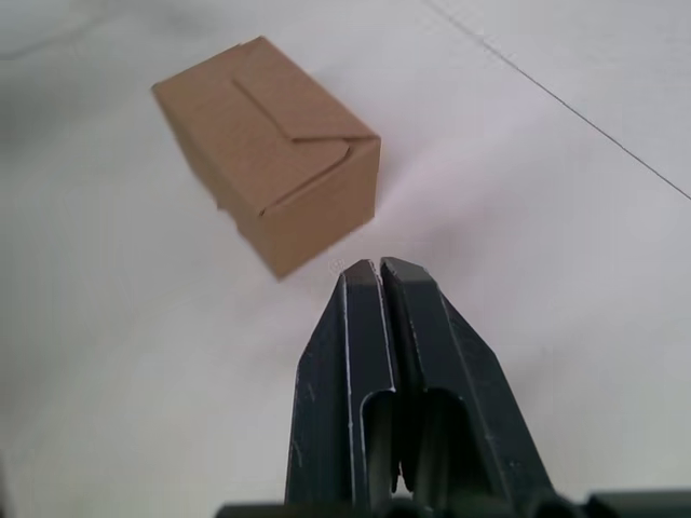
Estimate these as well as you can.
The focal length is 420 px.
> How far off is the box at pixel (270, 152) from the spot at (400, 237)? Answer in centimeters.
8.6
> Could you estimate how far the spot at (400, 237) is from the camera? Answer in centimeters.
23.0
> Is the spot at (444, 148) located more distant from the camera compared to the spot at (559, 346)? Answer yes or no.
yes
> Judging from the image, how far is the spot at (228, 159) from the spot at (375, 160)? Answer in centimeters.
6.5
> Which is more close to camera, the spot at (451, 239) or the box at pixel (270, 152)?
box at pixel (270, 152)
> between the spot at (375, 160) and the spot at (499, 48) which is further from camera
spot at (499, 48)
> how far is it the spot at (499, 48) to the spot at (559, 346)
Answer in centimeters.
22.3
